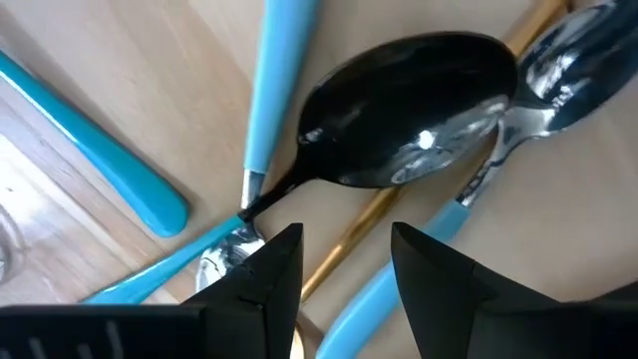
Putting the light-blue handle near (447, 221) into the spot the teal handle near (187, 248) currently occupies means moving it which way in the image, right or left? Answer: left
If you covered the half of the photo that does show the teal handle near (187, 248), which half would stay visible, left or right? Answer: right
With the camera turning leftward, would whatever is at the centre of the current view leave the shot earlier or later than the light-blue handle near (447, 221)? Answer: later
